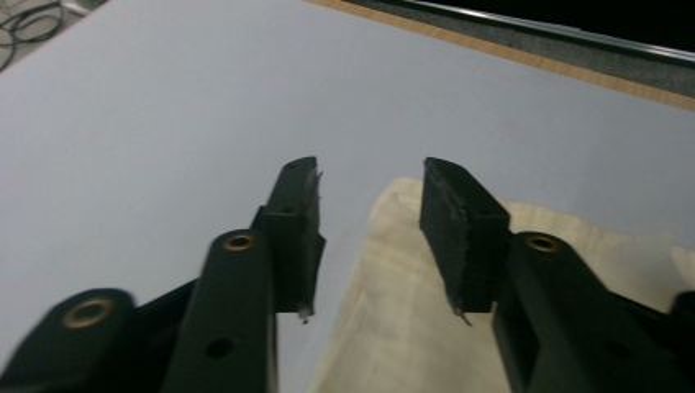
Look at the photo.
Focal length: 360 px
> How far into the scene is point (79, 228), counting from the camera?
roughly 18.2 cm
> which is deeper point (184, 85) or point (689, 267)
point (184, 85)
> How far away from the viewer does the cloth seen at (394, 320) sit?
roughly 15.1 cm
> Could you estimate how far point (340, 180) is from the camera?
roughly 18.7 cm
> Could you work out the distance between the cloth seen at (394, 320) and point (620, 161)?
roughly 14.4 cm
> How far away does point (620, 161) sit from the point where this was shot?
roughly 18.2 cm
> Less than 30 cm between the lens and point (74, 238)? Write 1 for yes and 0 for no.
1
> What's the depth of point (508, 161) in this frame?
roughly 18.7 cm
